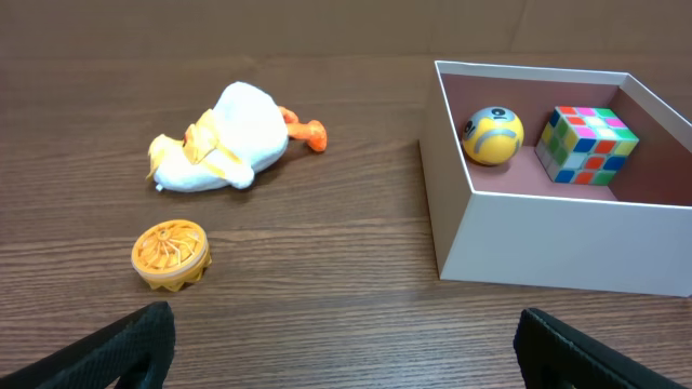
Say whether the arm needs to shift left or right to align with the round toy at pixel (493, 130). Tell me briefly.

right

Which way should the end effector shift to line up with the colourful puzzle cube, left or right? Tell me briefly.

Right, judging by the image.

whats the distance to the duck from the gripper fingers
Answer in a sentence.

The duck is 9.5 inches away.

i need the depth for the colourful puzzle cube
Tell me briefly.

Estimated at 12.6 inches.

